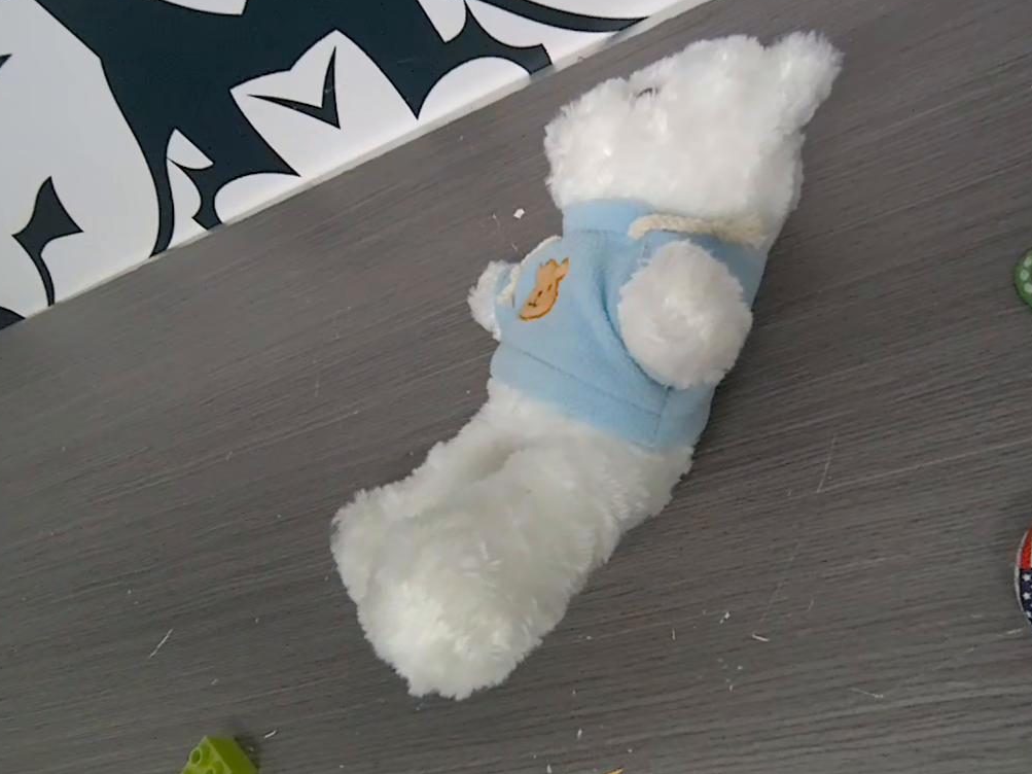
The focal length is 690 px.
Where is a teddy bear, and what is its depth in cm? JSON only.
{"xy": [469, 548], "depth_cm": 23.5}
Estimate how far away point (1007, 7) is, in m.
0.379
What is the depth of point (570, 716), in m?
0.337
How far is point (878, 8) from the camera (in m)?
0.416
